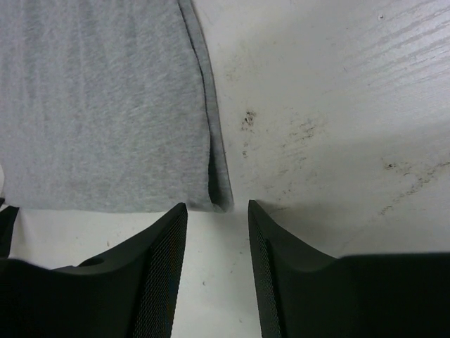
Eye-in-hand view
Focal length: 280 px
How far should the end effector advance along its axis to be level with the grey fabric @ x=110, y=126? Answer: Roughly 0.091 meters.
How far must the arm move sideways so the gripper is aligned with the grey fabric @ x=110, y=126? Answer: I'd say 0.088 meters left.
